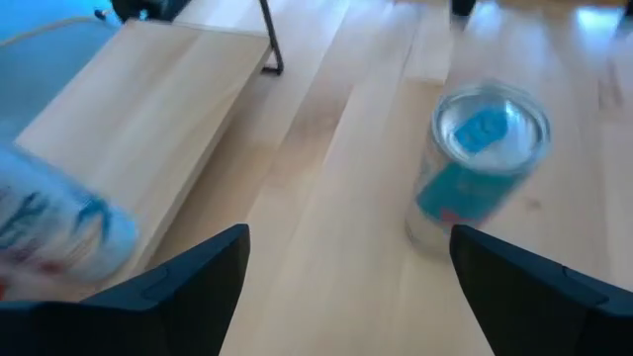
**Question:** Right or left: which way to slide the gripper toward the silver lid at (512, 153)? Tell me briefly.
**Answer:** Right.

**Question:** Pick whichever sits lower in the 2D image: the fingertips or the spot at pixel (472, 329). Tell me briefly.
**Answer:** In the 2D image, the spot at pixel (472, 329) appears lower than the fingertips.

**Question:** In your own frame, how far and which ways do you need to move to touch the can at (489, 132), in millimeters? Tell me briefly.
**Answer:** Approximately 68 millimetres right, 26 millimetres up and 50 millimetres forward.

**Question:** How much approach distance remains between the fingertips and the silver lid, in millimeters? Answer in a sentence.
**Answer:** The silver lid is 41 millimetres ahead.

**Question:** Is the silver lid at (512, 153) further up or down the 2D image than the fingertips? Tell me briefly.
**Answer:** The silver lid at (512, 153) is further up in the 2D image.

